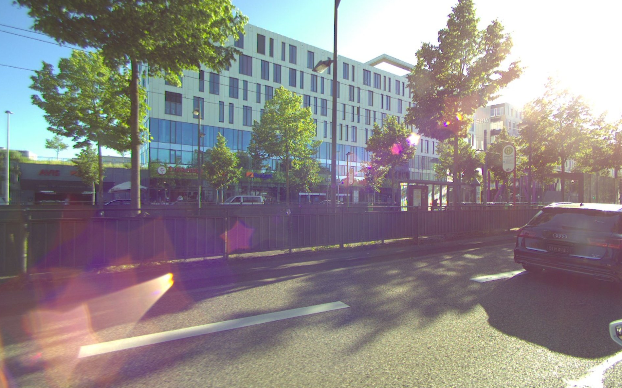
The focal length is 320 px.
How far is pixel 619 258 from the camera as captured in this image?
4589 mm

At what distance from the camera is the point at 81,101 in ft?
46.7

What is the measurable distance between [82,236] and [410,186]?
26347 mm

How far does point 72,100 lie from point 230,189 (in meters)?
29.8

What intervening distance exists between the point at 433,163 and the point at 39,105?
30609 millimetres

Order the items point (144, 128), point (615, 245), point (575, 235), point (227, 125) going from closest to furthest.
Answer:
point (615, 245)
point (575, 235)
point (144, 128)
point (227, 125)

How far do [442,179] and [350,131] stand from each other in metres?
34.8

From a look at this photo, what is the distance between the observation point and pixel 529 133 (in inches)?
680

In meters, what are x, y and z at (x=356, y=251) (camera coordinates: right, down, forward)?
(1.09, 1.34, 7.74)

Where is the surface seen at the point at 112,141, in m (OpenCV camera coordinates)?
(-8.84, -2.26, 14.44)

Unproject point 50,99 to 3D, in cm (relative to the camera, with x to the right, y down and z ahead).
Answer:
(-1118, -390, 1392)

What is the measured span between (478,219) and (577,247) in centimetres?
728

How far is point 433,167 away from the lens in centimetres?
3294

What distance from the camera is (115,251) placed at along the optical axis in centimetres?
506

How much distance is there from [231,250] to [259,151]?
14.2m

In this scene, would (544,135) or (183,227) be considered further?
(544,135)

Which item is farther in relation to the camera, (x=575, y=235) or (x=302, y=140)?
(x=302, y=140)

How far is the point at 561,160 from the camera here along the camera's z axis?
17.1m

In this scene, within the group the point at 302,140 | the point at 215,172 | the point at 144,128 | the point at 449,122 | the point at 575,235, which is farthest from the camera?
the point at 215,172

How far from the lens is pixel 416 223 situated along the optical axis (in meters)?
9.42

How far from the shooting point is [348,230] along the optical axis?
7.97m

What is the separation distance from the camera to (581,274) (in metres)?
4.58
